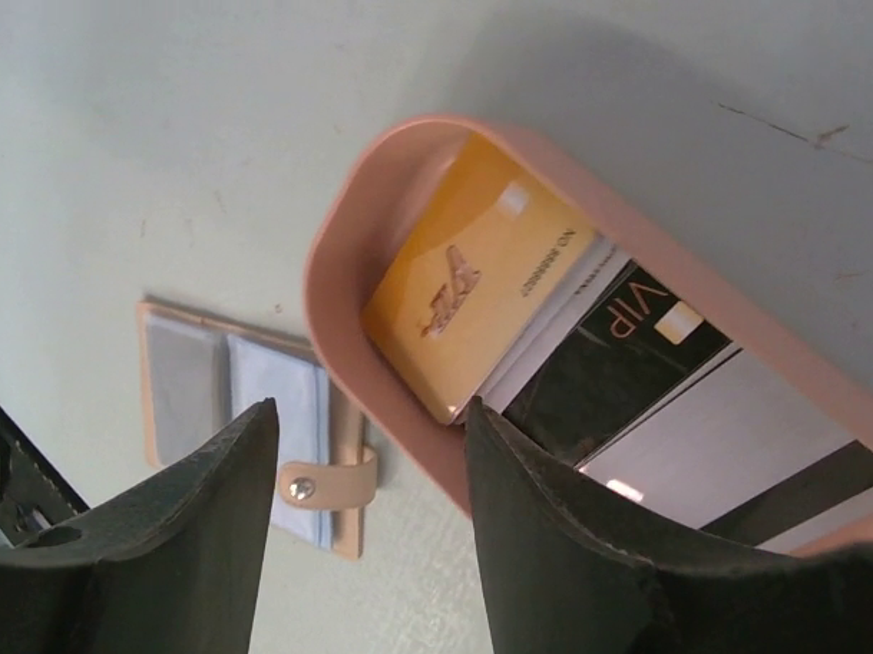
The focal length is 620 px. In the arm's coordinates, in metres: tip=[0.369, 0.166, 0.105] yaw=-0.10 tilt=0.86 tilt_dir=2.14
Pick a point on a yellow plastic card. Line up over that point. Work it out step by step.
Yellow plastic card: at (473, 294)
Spot straight below the gripper: (490, 354)
Offset right in the image: about -0.008 m
Offset up in the image: about 0.018 m
Image right, in the arm's axes = (cos(yaw), sin(yaw)) = (cos(-0.10), sin(-0.10)) = (0.995, -0.100)
Image up, in the arm's axes = (-sin(yaw), cos(yaw)) = (0.100, 0.995)
Move = offset right * image right + offset up * image up = -0.008 * (0.995, -0.100) + 0.018 * (0.100, 0.995) = (-0.006, 0.019) m
Goal = tip + move = (0.369, 0.166) + (-0.006, 0.019) = (0.363, 0.185) m
Length of the move = sqrt((-0.006)^2 + 0.019^2) = 0.01992 m
Lined up before the move (within 0.02 m)? 0.01992 < 0.02, so yes
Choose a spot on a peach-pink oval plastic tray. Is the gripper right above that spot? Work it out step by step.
Peach-pink oval plastic tray: at (337, 287)
Spot straight below the gripper: (490, 354)
Offset right in the image: about -0.058 m
Offset up in the image: about 0.017 m
Image right, in the arm's axes = (cos(yaw), sin(yaw)) = (cos(-0.10), sin(-0.10)) = (0.995, -0.100)
Image up, in the arm's axes = (-sin(yaw), cos(yaw)) = (0.100, 0.995)
Move = offset right * image right + offset up * image up = -0.058 * (0.995, -0.100) + 0.017 * (0.100, 0.995) = (-0.056, 0.023) m
Goal = tip + move = (0.369, 0.166) + (-0.056, 0.023) = (0.313, 0.189) m
Length of the move = sqrt((-0.056)^2 + 0.023^2) = 0.061 m
Lined up (within 0.02 m)? 0.061 >= 0.02, so no
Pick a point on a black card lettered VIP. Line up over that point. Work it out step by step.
Black card lettered VIP: at (624, 359)
Spot straight below the gripper: (490, 354)
Offset right in the image: about 0.039 m
Offset up in the image: about 0.003 m
Image right, in the arm's axes = (cos(yaw), sin(yaw)) = (cos(-0.10), sin(-0.10)) = (0.995, -0.100)
Image up, in the arm's axes = (-sin(yaw), cos(yaw)) = (0.100, 0.995)
Move = offset right * image right + offset up * image up = 0.039 * (0.995, -0.100) + 0.003 * (0.100, 0.995) = (0.039, -0.001) m
Goal = tip + move = (0.369, 0.166) + (0.039, -0.001) = (0.408, 0.165) m
Length of the move = sqrt(0.039^2 + (-0.001)^2) = 0.039 m
Lined up before the move (within 0.02 m)? 0.039 >= 0.02, so no
